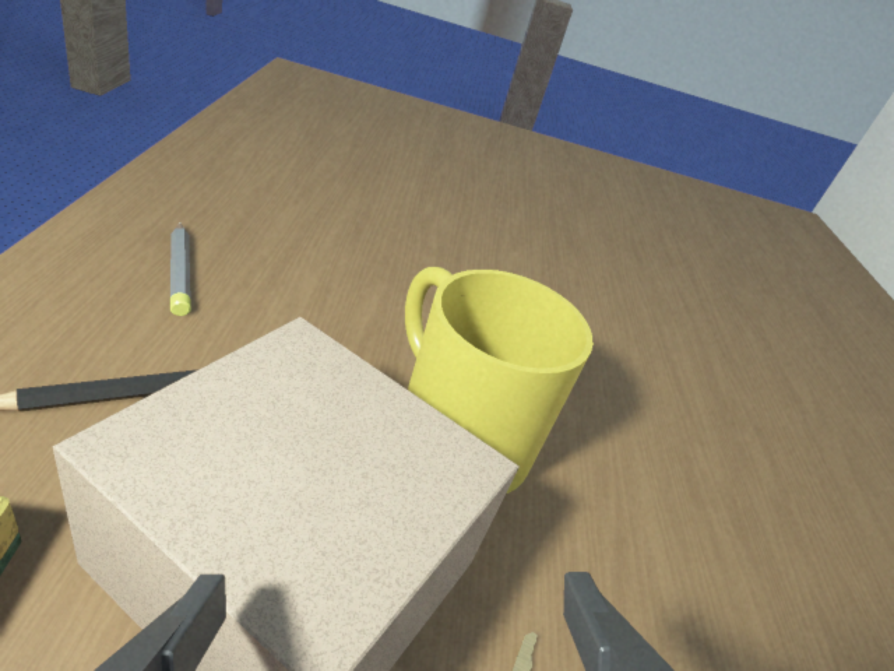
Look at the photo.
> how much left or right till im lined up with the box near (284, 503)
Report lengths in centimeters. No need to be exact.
4 centimeters left
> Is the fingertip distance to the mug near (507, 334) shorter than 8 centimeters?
no
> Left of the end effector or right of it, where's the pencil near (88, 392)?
left
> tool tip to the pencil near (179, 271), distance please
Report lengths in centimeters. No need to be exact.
28 centimeters
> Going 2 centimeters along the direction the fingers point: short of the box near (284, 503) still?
yes
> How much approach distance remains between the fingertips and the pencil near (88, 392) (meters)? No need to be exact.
0.14 meters
